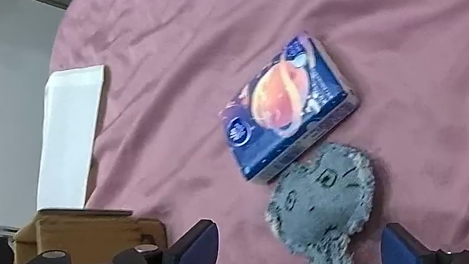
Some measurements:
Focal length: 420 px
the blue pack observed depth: 20.7 centimetres
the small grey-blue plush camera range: 19.4 centimetres
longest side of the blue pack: 7.2 centimetres
